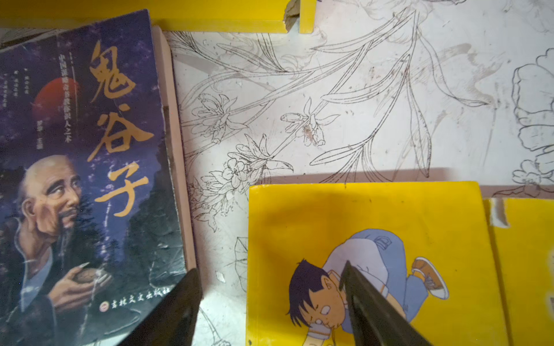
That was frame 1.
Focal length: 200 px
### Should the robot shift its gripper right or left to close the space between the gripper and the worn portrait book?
right

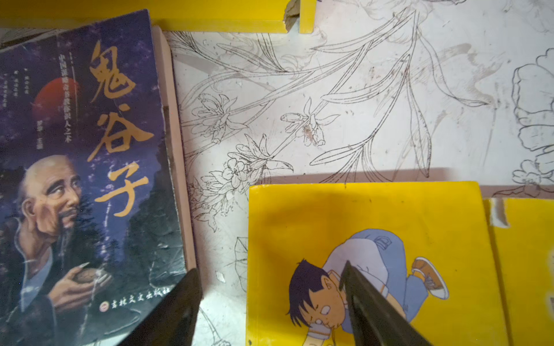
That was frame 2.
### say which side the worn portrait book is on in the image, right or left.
right

